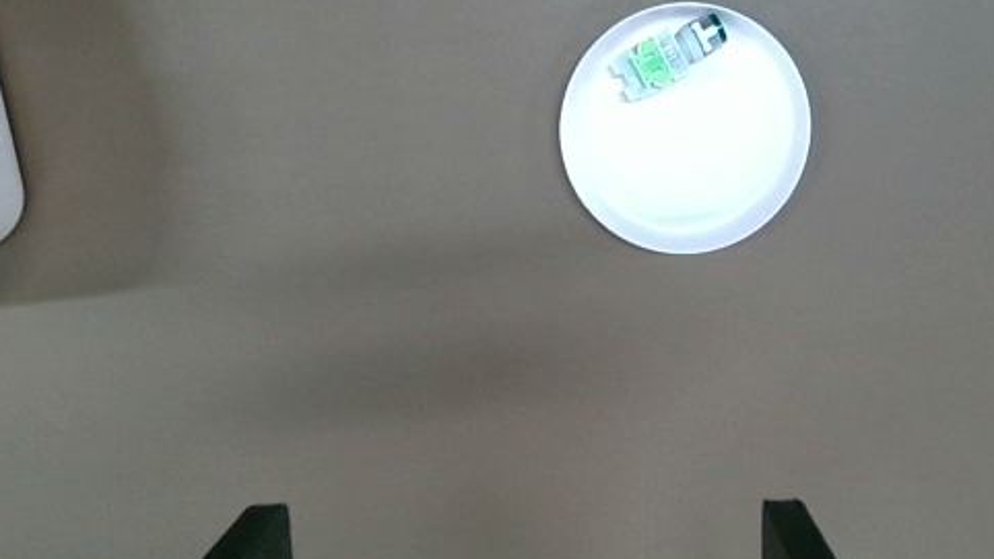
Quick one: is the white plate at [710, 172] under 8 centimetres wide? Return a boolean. False
